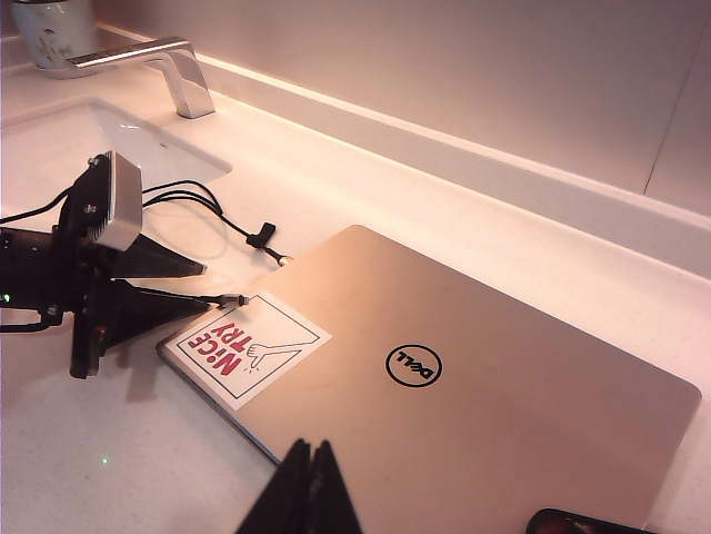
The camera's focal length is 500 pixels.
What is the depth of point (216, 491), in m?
0.313
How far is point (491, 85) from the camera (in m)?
0.540
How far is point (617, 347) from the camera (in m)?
0.375
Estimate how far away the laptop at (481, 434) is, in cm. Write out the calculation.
Actual size ≈ 32.1 cm
Edges: (219, 309), (646, 514)
Size in pixels = √((646 - 219)² + (514 - 309)²) = 474 px
Distance from the camera = focal length · actual size / size in pixels = 500 · 32.1 / 474 = 33.9 cm
